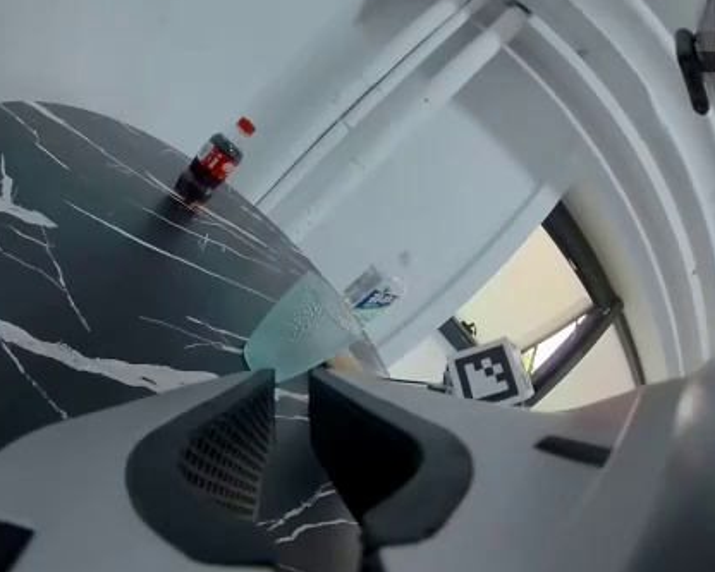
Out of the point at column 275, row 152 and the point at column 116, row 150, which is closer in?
The point at column 116, row 150.

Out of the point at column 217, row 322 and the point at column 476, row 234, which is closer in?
The point at column 217, row 322.

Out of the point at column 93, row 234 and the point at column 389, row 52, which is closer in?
The point at column 93, row 234.

